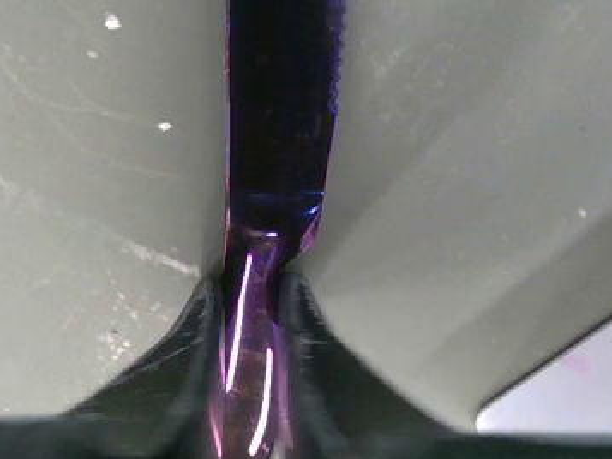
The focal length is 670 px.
the surface at (x=311, y=52)-to-surface at (x=290, y=216) depth gap (centimeters):
2
more distant of the surface at (x=14, y=101) / the surface at (x=578, y=312):
surface at (x=578, y=312)
the surface at (x=388, y=274) vs the surface at (x=83, y=107) closest:
surface at (x=83, y=107)
viewer distance to the surface at (x=182, y=129) (centimeters):
12
